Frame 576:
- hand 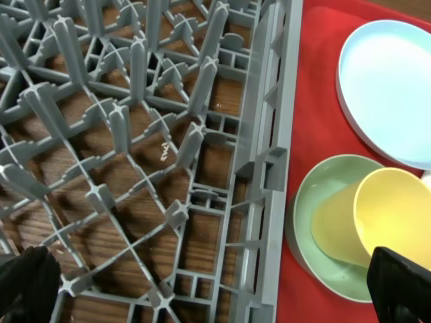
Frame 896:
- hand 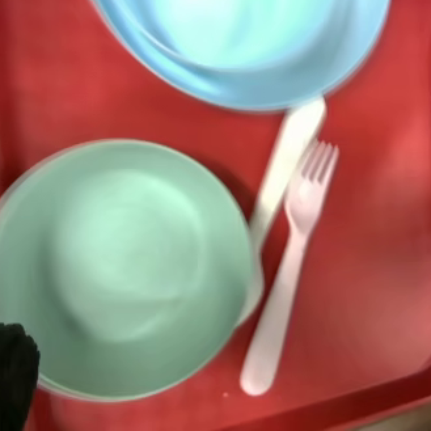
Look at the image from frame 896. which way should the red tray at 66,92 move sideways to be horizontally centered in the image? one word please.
right
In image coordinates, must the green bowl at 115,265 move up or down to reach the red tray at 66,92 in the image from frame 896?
up
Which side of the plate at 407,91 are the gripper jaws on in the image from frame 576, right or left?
left
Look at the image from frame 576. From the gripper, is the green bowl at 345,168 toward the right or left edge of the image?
right
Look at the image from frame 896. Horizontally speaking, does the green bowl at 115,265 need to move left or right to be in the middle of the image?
right
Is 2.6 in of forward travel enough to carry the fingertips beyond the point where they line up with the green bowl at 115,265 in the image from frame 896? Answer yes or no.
no
